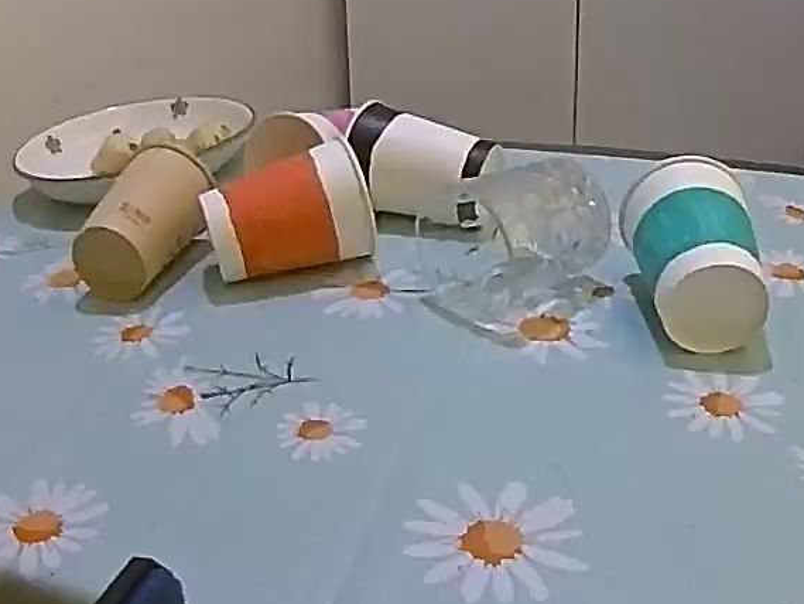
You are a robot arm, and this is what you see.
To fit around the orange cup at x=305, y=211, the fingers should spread 6 centimeters.
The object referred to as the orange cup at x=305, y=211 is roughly 9 centimeters long.
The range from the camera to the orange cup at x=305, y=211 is 47 centimeters.
